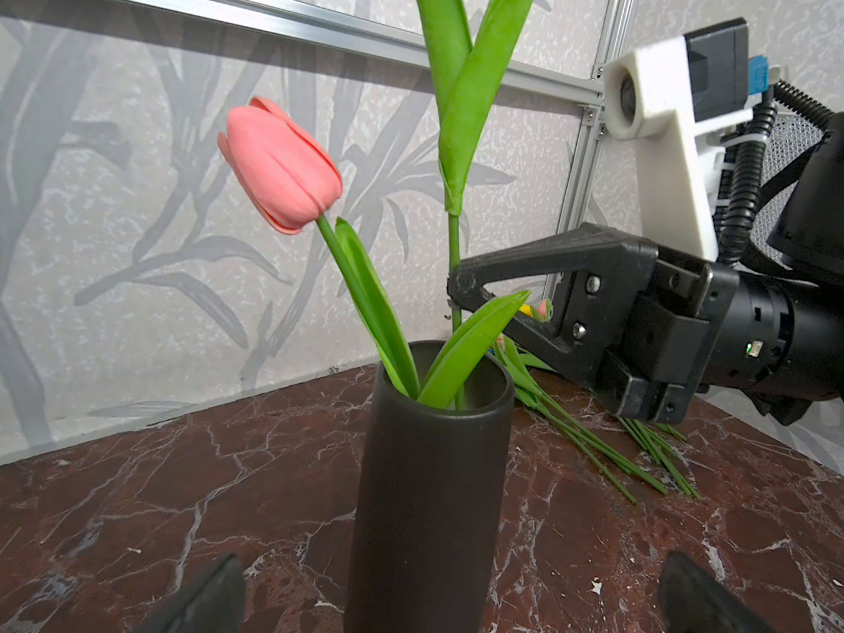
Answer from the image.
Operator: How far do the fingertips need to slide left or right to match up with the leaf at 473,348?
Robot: Estimate: 1.2cm to the right.
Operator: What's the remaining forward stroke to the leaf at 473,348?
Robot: About 10.6cm.
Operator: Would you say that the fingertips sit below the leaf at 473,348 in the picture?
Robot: Yes.
